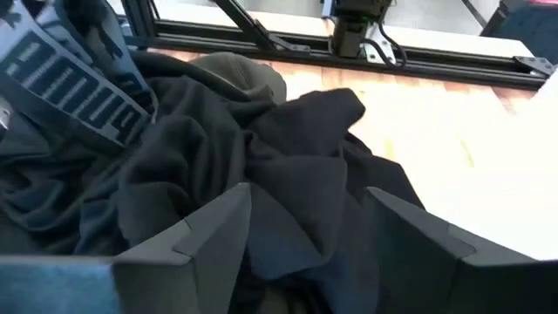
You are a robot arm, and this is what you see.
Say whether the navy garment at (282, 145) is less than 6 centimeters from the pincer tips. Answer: no
